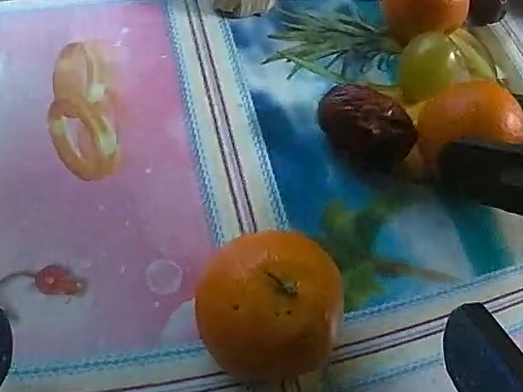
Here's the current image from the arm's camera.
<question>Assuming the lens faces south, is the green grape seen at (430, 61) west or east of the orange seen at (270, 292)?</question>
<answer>west</answer>
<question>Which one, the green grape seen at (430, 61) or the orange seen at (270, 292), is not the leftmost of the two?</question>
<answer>the green grape</answer>
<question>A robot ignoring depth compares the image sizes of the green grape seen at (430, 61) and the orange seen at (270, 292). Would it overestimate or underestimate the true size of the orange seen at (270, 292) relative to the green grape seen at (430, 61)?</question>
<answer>overestimate</answer>
